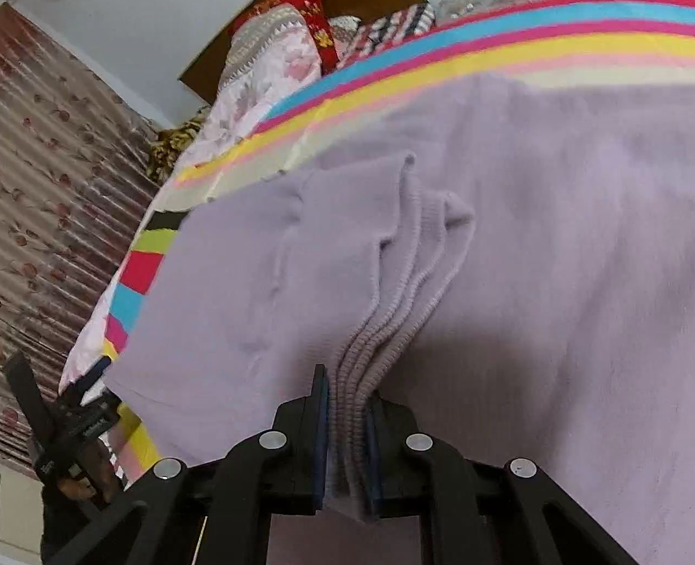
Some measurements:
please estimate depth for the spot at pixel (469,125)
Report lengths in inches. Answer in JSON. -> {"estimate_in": 6.8}
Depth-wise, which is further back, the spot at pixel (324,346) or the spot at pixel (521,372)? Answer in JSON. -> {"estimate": "spot at pixel (324,346)"}
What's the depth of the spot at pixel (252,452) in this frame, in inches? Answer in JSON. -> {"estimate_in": 2.8}
